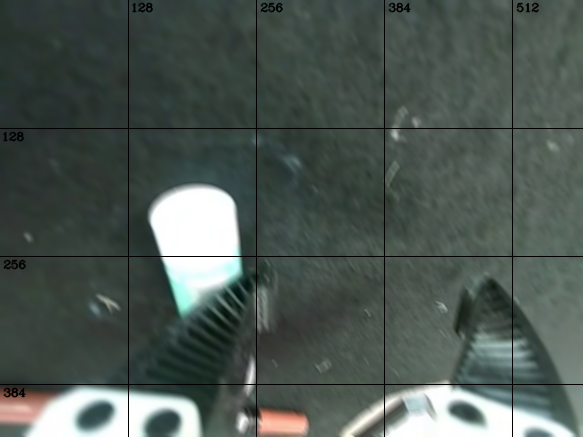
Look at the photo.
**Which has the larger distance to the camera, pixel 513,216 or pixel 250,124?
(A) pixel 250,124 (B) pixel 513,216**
(B) pixel 513,216

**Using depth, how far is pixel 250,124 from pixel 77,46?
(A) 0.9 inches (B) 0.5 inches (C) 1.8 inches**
(C) 1.8 inches

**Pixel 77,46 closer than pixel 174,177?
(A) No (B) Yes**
(B) Yes

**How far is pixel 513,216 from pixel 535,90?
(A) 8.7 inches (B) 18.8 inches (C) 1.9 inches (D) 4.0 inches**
(C) 1.9 inches

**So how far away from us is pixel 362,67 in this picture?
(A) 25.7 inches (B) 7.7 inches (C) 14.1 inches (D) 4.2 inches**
(D) 4.2 inches

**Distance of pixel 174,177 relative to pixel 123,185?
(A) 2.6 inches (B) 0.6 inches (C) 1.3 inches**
(B) 0.6 inches

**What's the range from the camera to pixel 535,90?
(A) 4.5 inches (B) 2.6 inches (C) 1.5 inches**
(A) 4.5 inches

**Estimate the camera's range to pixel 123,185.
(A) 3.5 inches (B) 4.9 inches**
(B) 4.9 inches

